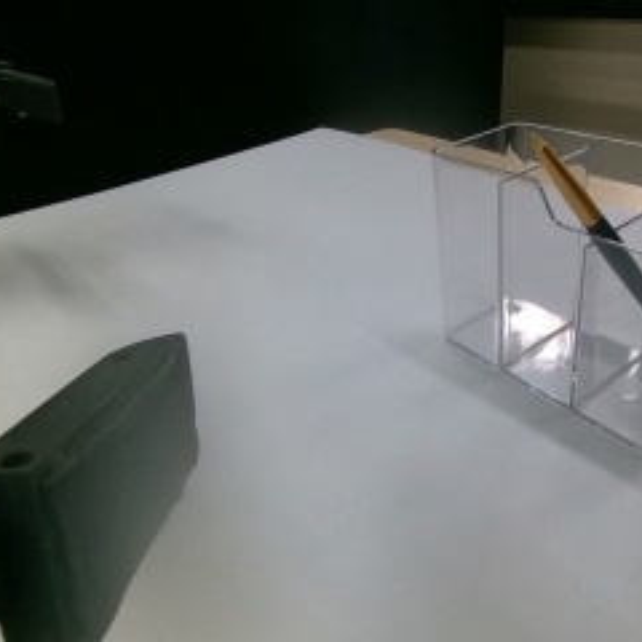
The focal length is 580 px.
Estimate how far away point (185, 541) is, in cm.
21.2
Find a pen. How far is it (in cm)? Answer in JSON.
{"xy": [619, 260], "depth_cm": 19.8}
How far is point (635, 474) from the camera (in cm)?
22.0
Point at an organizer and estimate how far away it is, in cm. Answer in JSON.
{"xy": [544, 314], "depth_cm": 23.9}
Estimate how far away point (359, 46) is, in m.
1.06
